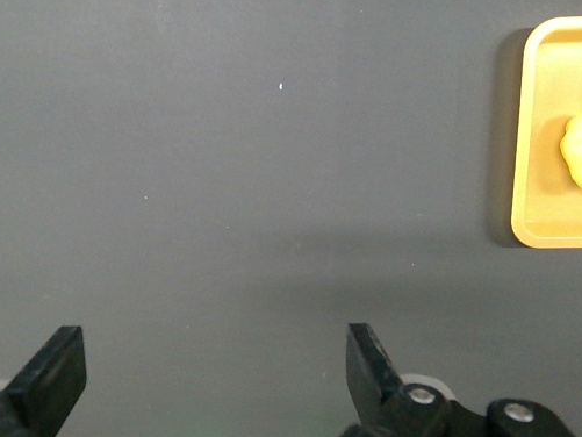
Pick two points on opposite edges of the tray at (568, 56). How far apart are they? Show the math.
Actual size ~ 26.7 cm
Edge pixels: (562, 18), (562, 246)
Size in the image = 246 - 18 = 228 px
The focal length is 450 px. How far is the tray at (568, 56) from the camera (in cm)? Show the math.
Depth = focal length * actual size / size in the image = 450 * 26.7 / 228 = 52.7 cm
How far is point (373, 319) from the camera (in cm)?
58.9
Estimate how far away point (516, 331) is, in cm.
58.2
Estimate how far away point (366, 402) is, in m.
0.124
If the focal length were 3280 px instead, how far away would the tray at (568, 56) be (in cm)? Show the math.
Depth = focal length * actual size / size in the image = 3280 * 26.7 / 228 = 384.1 cm
